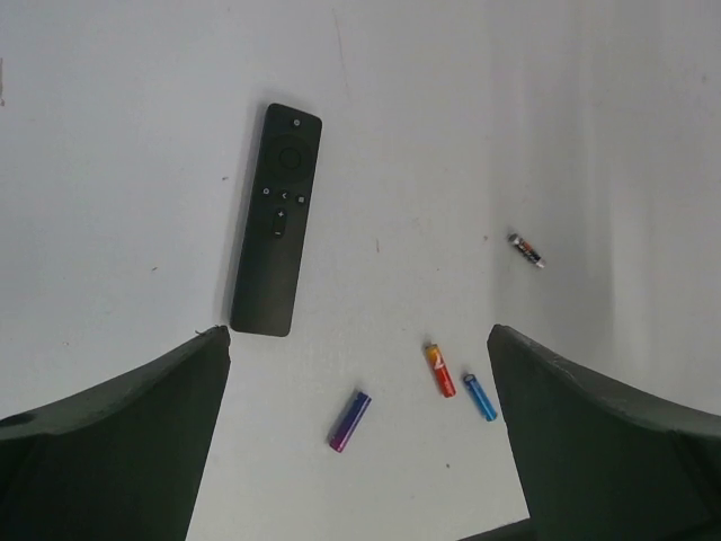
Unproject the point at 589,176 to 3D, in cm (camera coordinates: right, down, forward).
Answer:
(22.4, -9.7, 43.5)

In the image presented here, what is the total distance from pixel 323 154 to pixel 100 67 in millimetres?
141

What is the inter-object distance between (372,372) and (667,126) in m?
0.452

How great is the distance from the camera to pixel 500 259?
14.96 inches

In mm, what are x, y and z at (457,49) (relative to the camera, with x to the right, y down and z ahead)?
(78, -188, 364)

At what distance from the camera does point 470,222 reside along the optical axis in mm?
366

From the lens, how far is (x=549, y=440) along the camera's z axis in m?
0.101

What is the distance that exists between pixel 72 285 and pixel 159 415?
0.604 feet

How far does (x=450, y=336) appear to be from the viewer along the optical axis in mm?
355

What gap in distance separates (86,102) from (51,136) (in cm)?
2.7

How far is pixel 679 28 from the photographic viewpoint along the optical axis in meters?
0.513

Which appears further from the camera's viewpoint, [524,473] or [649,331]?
[649,331]

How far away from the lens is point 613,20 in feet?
1.502

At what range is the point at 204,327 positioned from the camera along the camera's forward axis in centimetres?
27.1

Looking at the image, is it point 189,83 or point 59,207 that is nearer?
point 59,207

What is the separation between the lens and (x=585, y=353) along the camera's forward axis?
0.427m

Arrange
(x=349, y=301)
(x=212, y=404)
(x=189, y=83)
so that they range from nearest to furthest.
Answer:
(x=212, y=404) → (x=189, y=83) → (x=349, y=301)

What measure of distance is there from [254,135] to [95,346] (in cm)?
15.9

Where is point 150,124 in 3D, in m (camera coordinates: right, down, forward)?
(-0.127, -0.089, 0.260)

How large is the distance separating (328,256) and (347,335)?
0.189ft

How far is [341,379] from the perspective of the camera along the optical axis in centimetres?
31.1

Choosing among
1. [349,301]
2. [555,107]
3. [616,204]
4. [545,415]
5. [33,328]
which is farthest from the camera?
[616,204]

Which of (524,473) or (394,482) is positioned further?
(394,482)
